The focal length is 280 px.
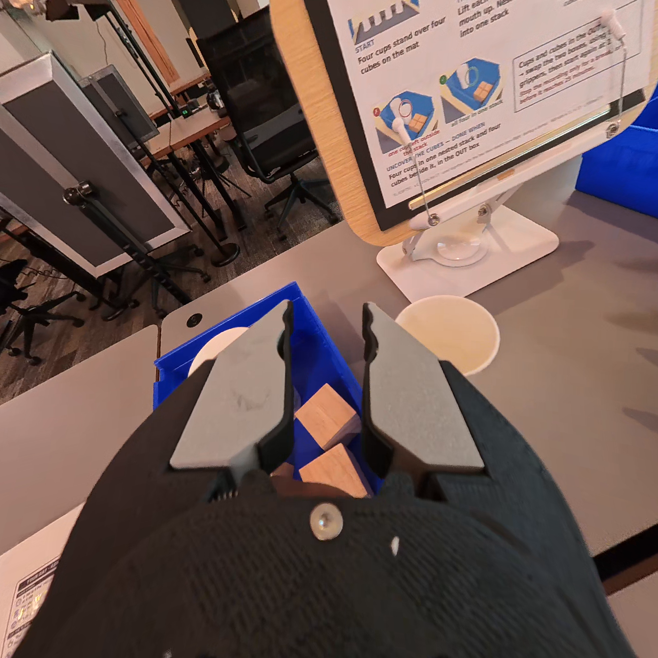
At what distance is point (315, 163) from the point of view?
8.510 ft

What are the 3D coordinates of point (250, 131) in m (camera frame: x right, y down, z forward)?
(-0.437, -1.098, 1.534)

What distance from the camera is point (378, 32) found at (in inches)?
8.61

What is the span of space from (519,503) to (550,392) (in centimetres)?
30.8

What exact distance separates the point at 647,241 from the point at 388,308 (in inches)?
13.11

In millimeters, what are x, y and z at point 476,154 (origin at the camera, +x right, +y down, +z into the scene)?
(145, -171, 271)

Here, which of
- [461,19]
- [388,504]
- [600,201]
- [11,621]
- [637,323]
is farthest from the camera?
[600,201]

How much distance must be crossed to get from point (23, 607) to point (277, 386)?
20.89 inches

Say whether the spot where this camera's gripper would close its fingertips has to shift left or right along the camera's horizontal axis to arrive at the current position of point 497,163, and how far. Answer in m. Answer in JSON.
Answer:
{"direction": "right", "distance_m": 0.169}

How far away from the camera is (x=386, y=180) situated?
10.51 inches

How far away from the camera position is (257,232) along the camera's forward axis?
2.193 metres

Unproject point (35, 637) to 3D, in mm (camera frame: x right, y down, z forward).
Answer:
(-43, 45, 41)

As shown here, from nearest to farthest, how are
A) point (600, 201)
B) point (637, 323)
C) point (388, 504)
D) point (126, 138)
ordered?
1. point (388, 504)
2. point (637, 323)
3. point (600, 201)
4. point (126, 138)

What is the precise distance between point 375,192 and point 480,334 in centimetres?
16.8

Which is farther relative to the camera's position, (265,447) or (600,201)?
(600,201)

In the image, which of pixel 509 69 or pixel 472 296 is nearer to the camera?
pixel 509 69

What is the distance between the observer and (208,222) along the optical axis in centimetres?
254.8

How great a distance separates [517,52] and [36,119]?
65.5 centimetres

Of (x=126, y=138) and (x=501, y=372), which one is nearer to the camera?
(x=501, y=372)

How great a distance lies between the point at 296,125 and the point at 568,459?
1.918 metres

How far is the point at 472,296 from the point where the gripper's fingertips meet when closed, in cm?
31.0

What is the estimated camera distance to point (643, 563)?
0.210 meters

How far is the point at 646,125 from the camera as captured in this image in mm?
406

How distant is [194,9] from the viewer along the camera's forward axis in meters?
1.770

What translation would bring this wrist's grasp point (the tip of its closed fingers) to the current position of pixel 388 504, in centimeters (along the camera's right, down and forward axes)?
(1.1, 4.8, -10.0)

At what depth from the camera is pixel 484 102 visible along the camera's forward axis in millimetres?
253

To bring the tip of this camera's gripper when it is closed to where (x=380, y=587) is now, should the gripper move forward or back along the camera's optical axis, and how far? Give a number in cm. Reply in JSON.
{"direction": "back", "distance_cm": 11.0}
